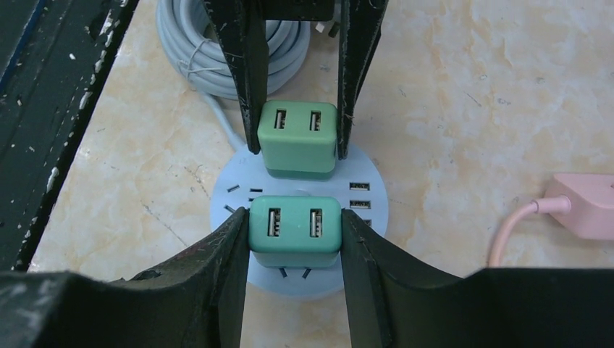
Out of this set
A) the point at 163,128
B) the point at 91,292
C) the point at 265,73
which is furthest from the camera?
the point at 163,128

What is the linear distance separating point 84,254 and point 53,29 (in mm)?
182

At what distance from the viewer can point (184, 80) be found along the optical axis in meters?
0.246

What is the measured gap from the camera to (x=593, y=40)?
26.1cm

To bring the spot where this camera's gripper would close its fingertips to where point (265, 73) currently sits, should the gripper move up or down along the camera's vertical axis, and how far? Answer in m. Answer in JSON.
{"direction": "up", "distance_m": 0.077}

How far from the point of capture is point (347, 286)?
126mm

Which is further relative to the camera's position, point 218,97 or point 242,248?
point 218,97

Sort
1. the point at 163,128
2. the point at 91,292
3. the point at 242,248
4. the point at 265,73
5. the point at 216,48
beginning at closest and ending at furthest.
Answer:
the point at 91,292, the point at 242,248, the point at 265,73, the point at 216,48, the point at 163,128

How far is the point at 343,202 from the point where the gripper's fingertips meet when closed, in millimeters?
52

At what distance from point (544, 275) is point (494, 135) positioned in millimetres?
244

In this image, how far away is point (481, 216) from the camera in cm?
23.0

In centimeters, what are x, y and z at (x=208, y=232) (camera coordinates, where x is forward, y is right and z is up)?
(22.3, -7.0, -4.0)

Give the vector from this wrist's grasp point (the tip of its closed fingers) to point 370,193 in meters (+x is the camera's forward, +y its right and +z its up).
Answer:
(0.046, 0.043, 0.010)

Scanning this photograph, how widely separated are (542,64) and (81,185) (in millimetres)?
375

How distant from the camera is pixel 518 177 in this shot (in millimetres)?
236

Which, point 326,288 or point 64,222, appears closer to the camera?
point 326,288

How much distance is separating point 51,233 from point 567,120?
400 millimetres

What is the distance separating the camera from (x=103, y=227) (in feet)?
0.728

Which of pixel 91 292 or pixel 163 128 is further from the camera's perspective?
pixel 163 128

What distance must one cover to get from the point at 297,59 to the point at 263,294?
16.9 cm

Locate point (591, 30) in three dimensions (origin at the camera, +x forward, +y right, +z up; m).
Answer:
(0.263, 0.241, 0.123)

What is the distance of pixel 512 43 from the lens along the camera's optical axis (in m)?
0.259

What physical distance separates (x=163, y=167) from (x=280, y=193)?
0.324 ft

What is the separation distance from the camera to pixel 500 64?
0.836ft

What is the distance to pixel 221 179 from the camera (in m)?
0.199

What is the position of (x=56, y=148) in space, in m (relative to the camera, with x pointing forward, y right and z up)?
(0.231, -0.187, 0.020)

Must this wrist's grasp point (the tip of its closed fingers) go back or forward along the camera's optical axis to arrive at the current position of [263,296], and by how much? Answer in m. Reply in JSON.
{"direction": "forward", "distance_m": 0.066}
